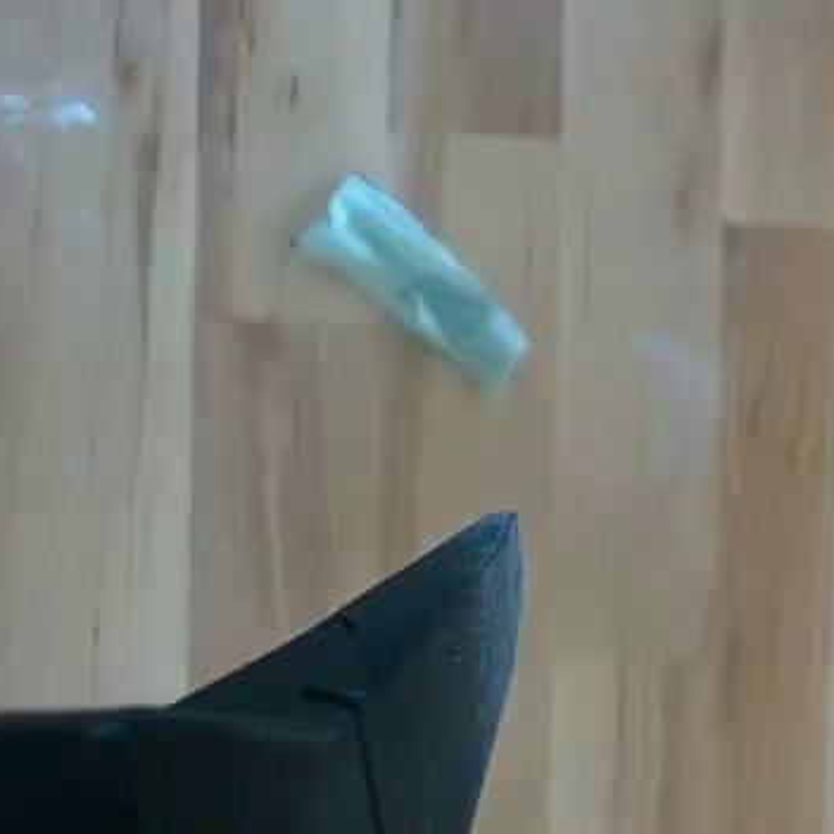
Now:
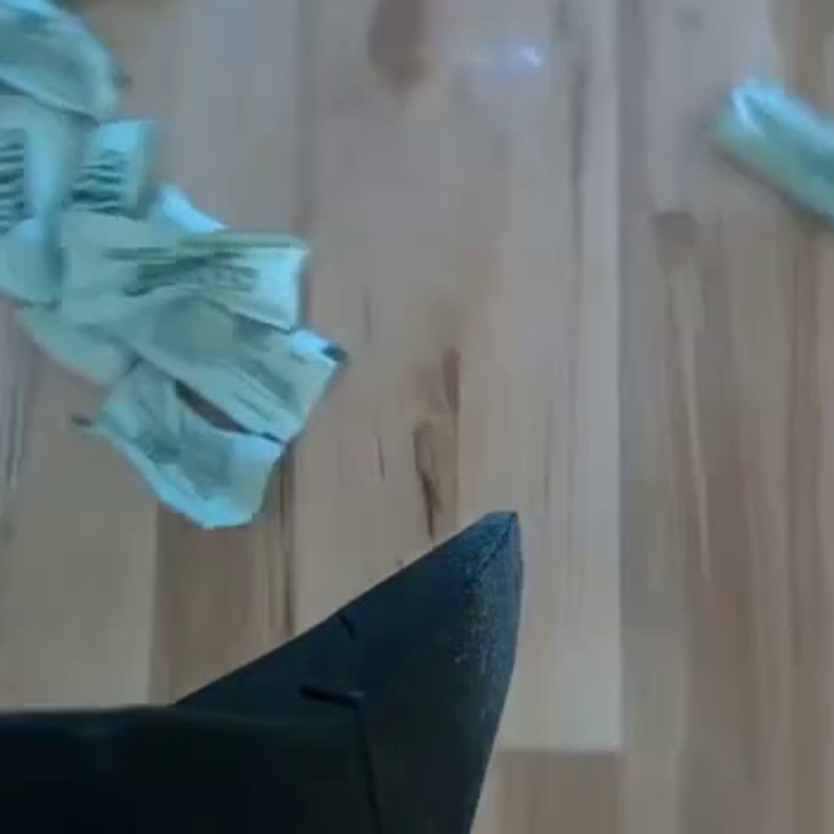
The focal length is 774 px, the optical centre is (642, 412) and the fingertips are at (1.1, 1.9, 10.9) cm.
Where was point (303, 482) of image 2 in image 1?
out of view
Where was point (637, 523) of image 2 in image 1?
[207, 667]
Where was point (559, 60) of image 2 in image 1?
[122, 125]
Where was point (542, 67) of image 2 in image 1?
[99, 131]
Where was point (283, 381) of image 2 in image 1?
out of view
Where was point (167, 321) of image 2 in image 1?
out of view
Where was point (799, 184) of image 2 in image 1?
[405, 303]
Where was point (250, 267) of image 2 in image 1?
out of view
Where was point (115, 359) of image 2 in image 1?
out of view
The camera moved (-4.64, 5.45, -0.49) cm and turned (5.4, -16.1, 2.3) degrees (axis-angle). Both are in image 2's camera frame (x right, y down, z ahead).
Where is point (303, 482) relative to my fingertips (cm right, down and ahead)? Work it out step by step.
Same point in image 1: out of view, so can't triangulate
Depth ≈ 21.3 cm
Right of the camera = (x - centre x) × depth / focal length = (303 - 642) × 21.3 / 774 = -9.3 cm
Down from the camera = (y - centre y) × depth / focal length = (482 - 412) × 21.3 / 774 = 1.9 cm
Offset = (right, down, depth) - fingertips = (-9.3, 1.9, 21.3) - (1.1, 1.9, 10.9) = (-10.4, 0.0, 10.4) cm
Is that point where the fingertips would close? no
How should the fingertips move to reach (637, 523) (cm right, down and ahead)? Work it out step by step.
Same point in image 1: (207, 667)
Lens distortion: small
With the camera's turn undone = (207, 667) rotated by (-5.4, 16.1, -2.3) degrees = (461, 731)
Shift in y = 731 - 523 = 208 px
Pixels from centre = 731 - 412 = 319 px
Depth = (focal length × move down - pixels from centre × move ahead) / shift = (774 × 5.45 - 319 × (-0.49)) / 208 = (4218.3 - (-156.31)) / 208 = 4374.61 / 208 = 21.0 cm
Right of the camera = (x - centre x) × depth / focal length = (637 - 642) × 21.0 / 774 = -0.1 cm
Down from the camera = (y - centre y) × depth / focal length = (523 - 412) × 21.0 / 774 = 3.0 cm
Offset = (right, down, depth) - fingertips = (-0.1, 3.0, 21.0) - (1.1, 1.9, 10.9) = (-1.2, 1.1, 10.1) cm
Is that point where the fingertips would close? no
